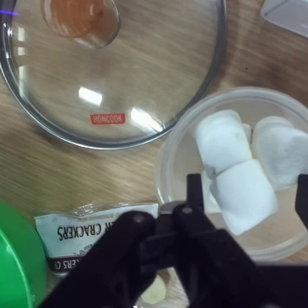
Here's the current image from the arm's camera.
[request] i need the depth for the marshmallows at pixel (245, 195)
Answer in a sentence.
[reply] It's 148 mm away.
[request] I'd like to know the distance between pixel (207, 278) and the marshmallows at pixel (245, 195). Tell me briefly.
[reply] About 67 mm apart.
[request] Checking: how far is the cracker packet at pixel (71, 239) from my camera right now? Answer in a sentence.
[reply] It's roughly 247 mm from the lens.
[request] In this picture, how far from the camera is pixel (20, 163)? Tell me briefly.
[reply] 264 mm from the camera.
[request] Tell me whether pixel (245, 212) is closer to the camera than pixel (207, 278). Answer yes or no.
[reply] No
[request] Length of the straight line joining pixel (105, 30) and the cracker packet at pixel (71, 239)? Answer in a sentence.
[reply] I get 153 mm.
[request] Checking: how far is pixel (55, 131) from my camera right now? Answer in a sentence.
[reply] It's roughly 242 mm from the lens.
